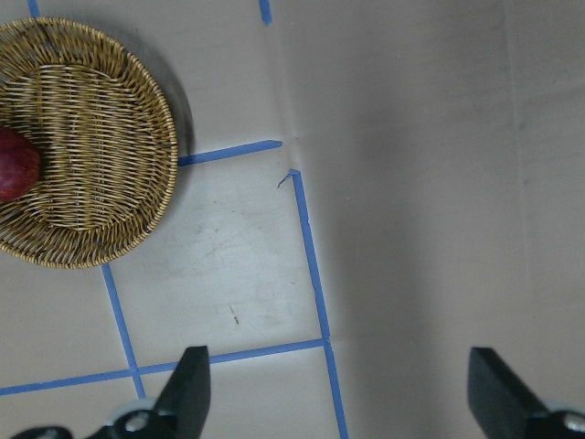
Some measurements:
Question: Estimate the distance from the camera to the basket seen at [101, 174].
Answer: around 457 mm

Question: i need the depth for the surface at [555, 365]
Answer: around 491 mm

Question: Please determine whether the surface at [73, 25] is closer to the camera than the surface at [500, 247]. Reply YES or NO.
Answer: YES

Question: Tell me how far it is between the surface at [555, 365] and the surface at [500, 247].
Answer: around 161 mm

